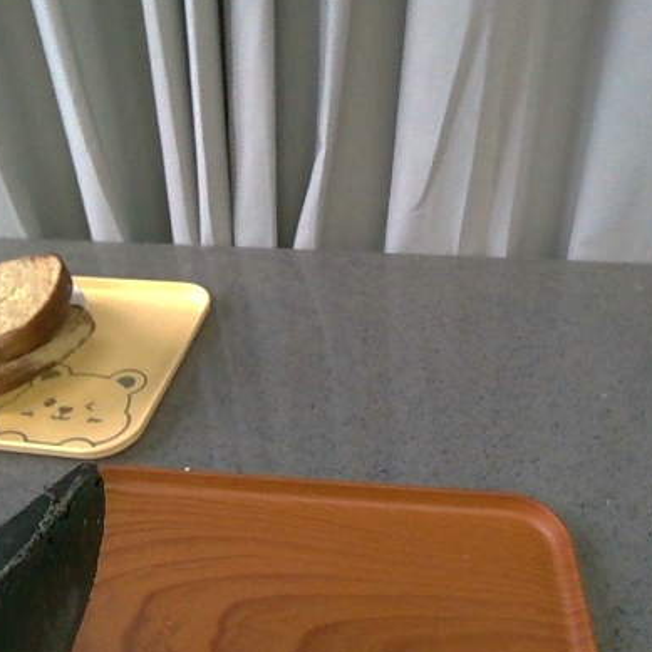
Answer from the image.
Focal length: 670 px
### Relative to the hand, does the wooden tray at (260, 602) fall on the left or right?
left

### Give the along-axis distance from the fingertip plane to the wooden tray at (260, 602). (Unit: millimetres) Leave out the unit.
156

